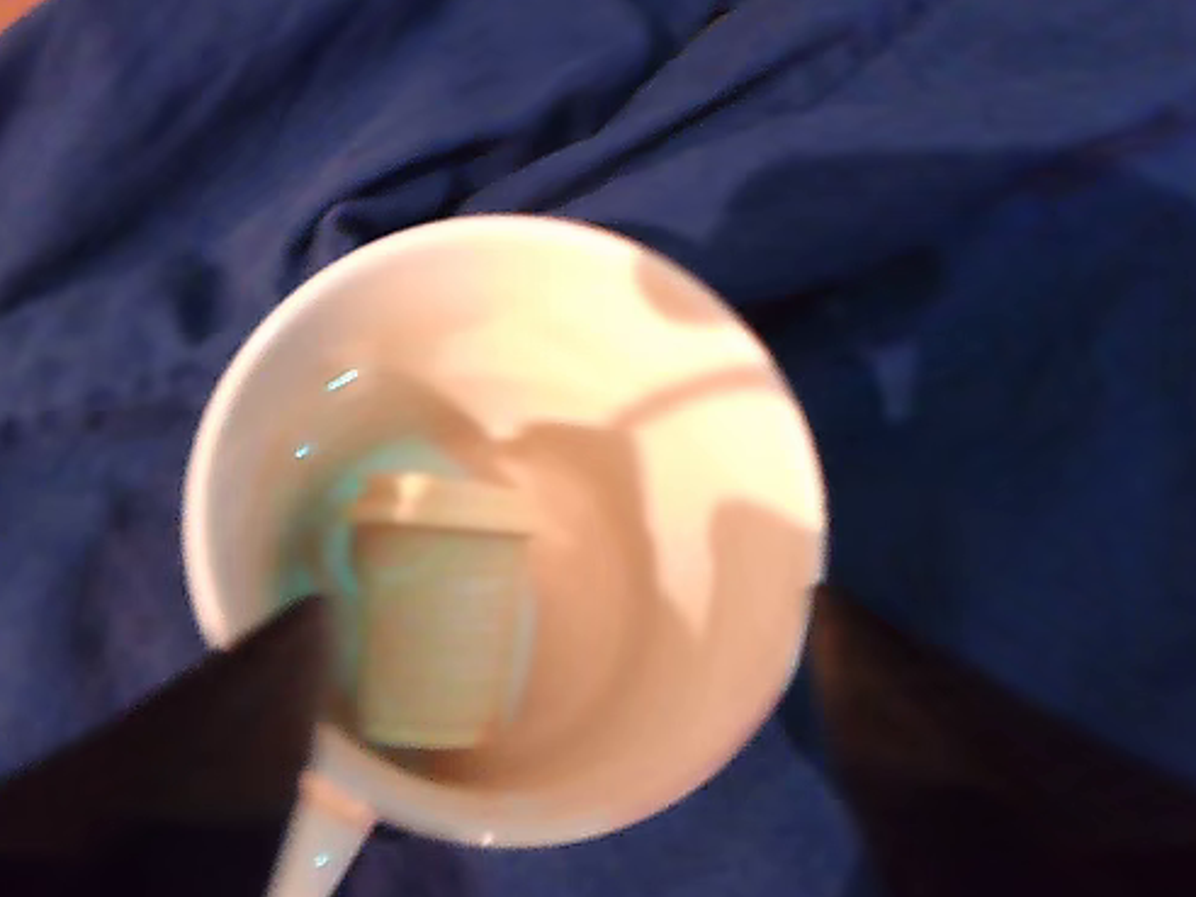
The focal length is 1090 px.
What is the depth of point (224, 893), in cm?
9.7
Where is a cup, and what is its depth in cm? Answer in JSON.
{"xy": [538, 358], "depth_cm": 17.1}
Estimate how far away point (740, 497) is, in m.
0.152
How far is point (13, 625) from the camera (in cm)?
19.1
